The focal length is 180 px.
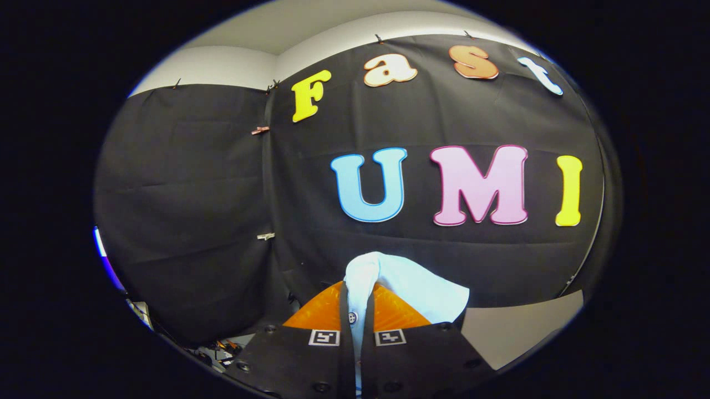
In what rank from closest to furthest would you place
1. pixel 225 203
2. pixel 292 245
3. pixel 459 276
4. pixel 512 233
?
1. pixel 512 233
2. pixel 459 276
3. pixel 225 203
4. pixel 292 245

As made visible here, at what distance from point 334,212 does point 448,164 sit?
0.51 meters

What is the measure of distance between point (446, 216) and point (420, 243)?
0.15 m

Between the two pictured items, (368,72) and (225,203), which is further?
(225,203)

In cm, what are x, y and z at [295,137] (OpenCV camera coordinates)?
(-33.6, -41.2, 83.6)

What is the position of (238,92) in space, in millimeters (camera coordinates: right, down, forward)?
(-789, -852, 727)

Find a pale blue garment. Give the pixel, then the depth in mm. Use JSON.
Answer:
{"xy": [405, 280], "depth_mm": 135}

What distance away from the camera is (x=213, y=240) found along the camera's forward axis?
2.145 ft

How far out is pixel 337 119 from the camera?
708mm

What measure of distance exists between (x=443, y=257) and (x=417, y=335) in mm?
625

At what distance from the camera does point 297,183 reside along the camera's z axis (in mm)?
871

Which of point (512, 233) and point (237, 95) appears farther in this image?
point (237, 95)

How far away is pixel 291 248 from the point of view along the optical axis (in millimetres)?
961

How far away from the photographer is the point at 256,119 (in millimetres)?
884

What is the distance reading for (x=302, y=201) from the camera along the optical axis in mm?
877

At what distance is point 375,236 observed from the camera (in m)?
0.72

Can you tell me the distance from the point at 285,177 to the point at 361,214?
0.50 metres

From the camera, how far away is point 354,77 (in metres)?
0.63
